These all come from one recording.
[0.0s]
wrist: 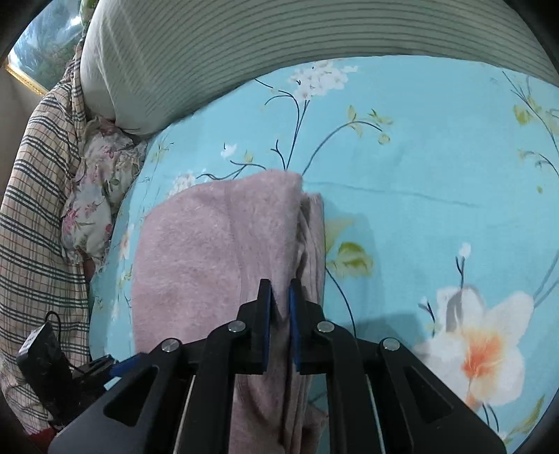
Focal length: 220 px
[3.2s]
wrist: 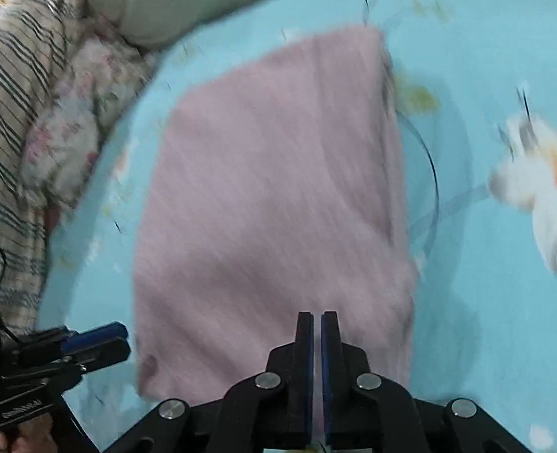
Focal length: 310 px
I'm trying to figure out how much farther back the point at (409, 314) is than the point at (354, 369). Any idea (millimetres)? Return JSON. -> {"result_mm": 44}
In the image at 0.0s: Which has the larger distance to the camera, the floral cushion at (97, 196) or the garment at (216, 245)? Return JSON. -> {"result": "floral cushion"}
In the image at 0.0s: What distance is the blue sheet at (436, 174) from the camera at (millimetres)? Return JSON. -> {"result_mm": 118}
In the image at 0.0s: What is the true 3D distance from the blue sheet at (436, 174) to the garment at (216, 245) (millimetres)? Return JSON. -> {"result_mm": 172}
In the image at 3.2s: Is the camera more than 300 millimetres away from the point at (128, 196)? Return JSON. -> {"result": true}
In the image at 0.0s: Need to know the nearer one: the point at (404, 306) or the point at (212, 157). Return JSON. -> {"result": "point at (404, 306)"}
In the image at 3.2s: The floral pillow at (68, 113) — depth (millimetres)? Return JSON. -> {"result_mm": 487}
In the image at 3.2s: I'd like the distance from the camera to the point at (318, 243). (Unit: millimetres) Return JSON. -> {"result_mm": 148}
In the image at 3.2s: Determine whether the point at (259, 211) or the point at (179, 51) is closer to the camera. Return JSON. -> {"result": "point at (259, 211)"}
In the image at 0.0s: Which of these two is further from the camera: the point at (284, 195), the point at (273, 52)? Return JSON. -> {"result": "point at (273, 52)"}
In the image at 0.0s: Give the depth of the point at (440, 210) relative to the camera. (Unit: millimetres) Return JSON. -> {"result_mm": 114}
